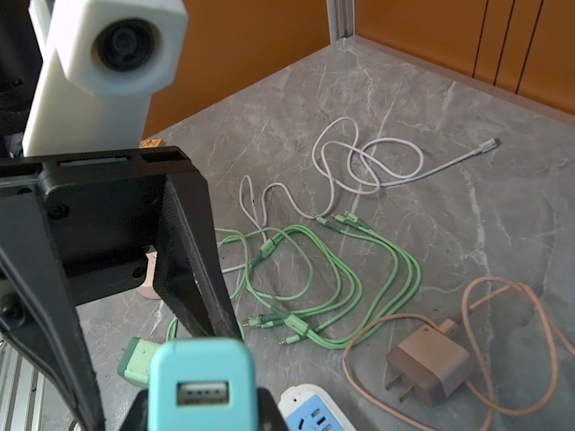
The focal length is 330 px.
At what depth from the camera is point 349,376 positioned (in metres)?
0.317

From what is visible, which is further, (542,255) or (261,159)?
(261,159)

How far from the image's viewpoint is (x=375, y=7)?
0.752 metres

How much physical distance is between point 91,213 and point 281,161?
435 mm

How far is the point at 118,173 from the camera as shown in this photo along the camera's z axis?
13.1cm

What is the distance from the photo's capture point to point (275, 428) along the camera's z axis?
78 millimetres

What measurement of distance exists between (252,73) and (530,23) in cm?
47.7

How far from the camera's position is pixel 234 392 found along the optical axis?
75 mm

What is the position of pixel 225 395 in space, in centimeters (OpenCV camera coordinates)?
(-1.5, 3.9, 7.6)

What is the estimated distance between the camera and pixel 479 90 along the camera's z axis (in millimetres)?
572

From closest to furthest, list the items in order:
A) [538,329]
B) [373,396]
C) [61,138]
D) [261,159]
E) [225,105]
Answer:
[61,138], [373,396], [538,329], [261,159], [225,105]

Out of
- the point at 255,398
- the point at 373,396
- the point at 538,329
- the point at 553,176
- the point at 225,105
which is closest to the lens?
the point at 255,398

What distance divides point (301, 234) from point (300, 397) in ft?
0.644

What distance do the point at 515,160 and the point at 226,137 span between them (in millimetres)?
419

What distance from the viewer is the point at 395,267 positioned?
38.7cm

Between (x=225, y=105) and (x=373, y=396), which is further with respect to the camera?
(x=225, y=105)

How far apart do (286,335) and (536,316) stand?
0.694ft

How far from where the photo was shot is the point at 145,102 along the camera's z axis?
12.8cm

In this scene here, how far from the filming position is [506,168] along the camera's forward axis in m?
0.461

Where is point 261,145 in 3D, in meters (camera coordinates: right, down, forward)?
(-0.051, -0.114, 0.591)

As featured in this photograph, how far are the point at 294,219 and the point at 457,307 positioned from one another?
0.196m

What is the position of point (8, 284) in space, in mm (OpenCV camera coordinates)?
(-112, 26, 111)

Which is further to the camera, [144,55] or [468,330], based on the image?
[468,330]
